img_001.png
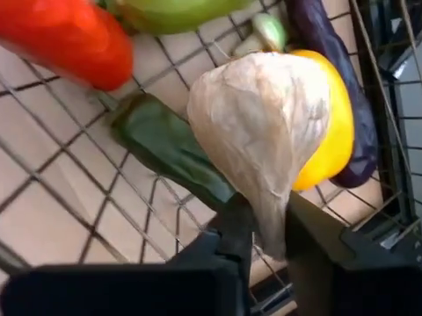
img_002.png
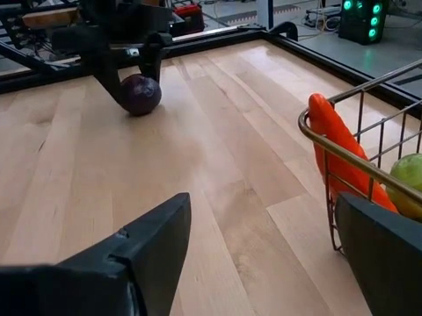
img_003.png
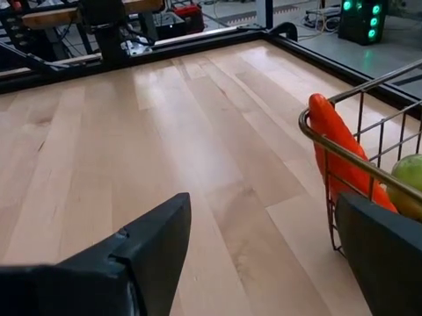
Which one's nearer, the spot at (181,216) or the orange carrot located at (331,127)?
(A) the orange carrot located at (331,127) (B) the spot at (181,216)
B
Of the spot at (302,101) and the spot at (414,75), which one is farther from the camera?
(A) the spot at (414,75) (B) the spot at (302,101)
A
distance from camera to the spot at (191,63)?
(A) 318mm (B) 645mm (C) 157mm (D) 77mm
B
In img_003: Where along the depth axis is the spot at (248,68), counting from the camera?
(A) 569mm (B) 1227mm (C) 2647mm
A
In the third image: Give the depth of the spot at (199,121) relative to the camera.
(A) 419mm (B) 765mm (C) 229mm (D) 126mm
A
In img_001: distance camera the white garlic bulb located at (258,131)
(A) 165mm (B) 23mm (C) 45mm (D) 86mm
D
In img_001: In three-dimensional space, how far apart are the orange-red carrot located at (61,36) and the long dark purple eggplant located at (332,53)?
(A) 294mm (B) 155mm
B
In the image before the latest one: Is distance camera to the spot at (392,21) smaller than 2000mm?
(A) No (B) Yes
A
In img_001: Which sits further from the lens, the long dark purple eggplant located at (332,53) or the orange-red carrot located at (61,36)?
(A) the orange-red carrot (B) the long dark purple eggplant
B
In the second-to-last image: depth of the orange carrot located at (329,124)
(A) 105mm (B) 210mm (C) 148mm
C
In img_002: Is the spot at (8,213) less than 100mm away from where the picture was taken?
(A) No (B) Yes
A
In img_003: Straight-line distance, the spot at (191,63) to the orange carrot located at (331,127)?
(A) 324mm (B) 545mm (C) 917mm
B
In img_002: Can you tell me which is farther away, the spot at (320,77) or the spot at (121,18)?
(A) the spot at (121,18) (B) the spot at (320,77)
B
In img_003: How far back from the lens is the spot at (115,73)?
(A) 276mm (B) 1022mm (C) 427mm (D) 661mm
D
